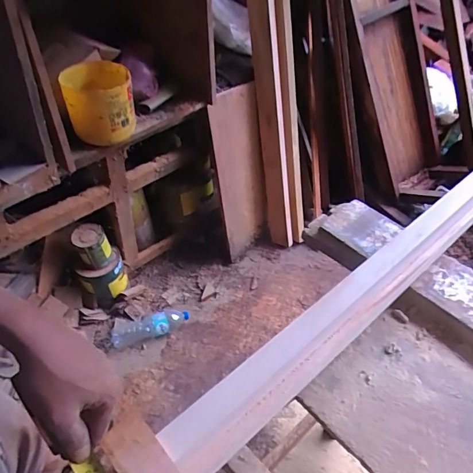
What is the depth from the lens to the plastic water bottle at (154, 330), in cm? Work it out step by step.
Edges: (110, 338), (188, 312)
Real size across the line of sight ≈ 30.1 cm
Size in pixels = √((188 − 110)² + (338 − 312)²) = 82 px
Focal length ≈ 410 px
Depth = focal length × real size / size in pixels = 410 × 30.1 / 82 = 150.5 cm
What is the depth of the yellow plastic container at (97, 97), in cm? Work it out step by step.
Edges: (97, 59), (97, 146)
Real size across the line of sight ≈ 21.9 cm
Size in pixels = 146 − 59 = 87 px
Depth = focal length × real size / size in pixels = 410 × 21.9 / 87 = 103.2 cm
